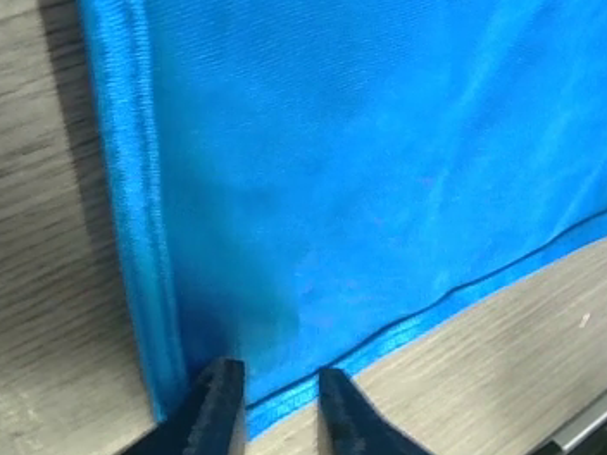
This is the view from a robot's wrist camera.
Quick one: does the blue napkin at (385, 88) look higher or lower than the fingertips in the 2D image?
higher
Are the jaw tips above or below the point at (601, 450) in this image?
above
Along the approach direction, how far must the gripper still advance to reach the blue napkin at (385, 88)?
3.5 centimeters
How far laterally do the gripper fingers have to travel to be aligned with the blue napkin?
2.2 centimeters right
